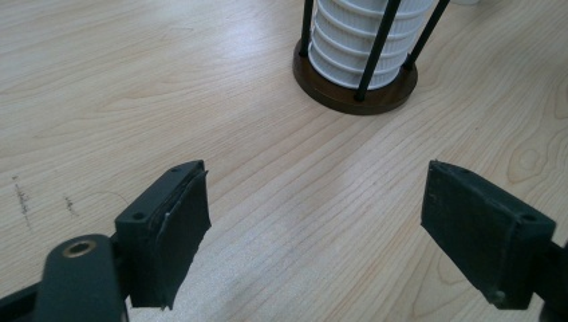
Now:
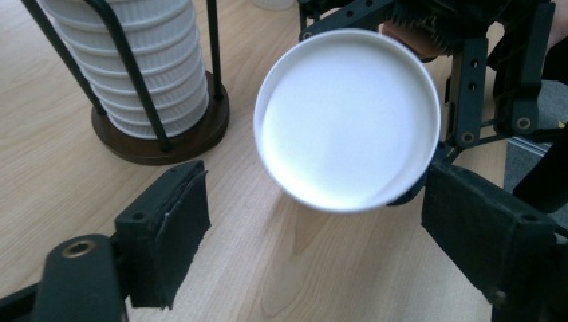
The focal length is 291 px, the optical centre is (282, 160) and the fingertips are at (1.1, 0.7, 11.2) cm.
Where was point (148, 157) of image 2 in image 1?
[341, 101]
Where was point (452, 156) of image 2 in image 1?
out of view
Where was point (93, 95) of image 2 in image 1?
[307, 23]
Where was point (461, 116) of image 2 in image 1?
out of view
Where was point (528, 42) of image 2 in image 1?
out of view
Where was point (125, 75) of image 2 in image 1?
[373, 14]
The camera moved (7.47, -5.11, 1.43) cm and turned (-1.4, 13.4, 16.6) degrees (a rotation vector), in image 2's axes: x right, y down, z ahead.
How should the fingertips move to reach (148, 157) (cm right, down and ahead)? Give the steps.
Match in image 1: (341, 101)
Lens distortion: small
With the camera's turn undone = (341, 101) rotated by (1.4, -13.4, -16.6) degrees = (253, 90)
Disparity in x = 253 − 148 = 105 px
Pixels from centre = 253 − 282 = -29 px
Depth = (focal length × move right − pixels from centre × move ahead) ÷ disparity = (291 × 7.47 − (-29) × 1.43) ÷ 105 = (2173.77 − (-41.47)) ÷ 105 = 2215.24 ÷ 105 = 21.1 cm
Right of the camera = (x − centre x) × depth ÷ focal length = (148 − 282) × 21.1 ÷ 291 = -9.7 cm
Down from the camera = (y − centre y) × depth ÷ focal length = (157 − 160) × 21.1 ÷ 291 = -0.2 cm
From the fingertips = (right, down, depth) − fingertips = (-9.7, -0.2, 21.1) − (1.1, 0.7, 11.2) = (-10.8, -0.9, 9.9) cm
Is that point where the fingertips would close? no
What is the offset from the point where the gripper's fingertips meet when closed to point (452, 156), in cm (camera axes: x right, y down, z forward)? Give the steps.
Match in image 1: out of view, so can't triangulate
Depth ≈ 13.3 cm
Right of the camera = (x − centre x) × depth ÷ focal length = (452 − 282) × 13.3 ÷ 291 = 7.8 cm
Down from the camera = (y − centre y) × depth ÷ focal length = (156 − 160) × 13.3 ÷ 291 = -0.2 cm
From the fingertips = (right, down, depth) − fingertips = (7.8, -0.2, 13.3) − (1.1, 0.7, 11.2) = (6.7, -0.9, 2.1) cm
Is that point where the fingertips would close? no
